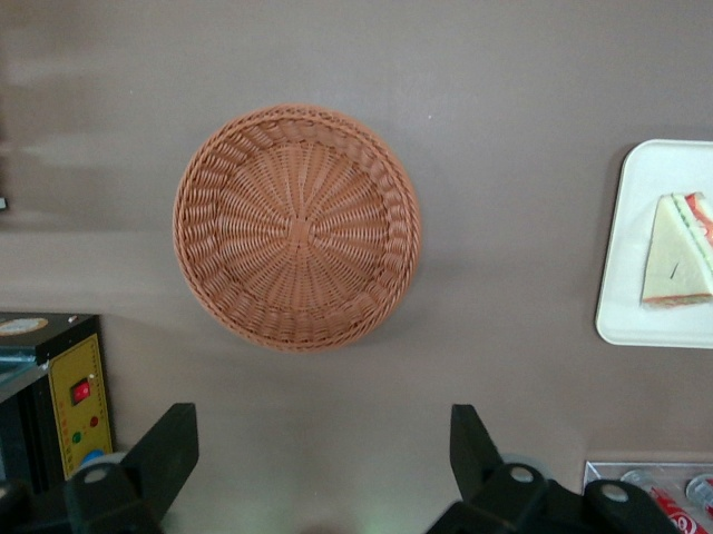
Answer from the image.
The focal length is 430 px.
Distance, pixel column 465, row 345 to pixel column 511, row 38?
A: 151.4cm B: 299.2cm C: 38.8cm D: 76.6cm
C

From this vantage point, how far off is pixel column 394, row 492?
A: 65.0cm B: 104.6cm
A

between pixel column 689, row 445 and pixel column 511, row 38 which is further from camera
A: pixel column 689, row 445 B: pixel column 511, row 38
A

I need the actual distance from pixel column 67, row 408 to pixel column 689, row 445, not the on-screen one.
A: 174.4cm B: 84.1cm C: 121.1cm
B

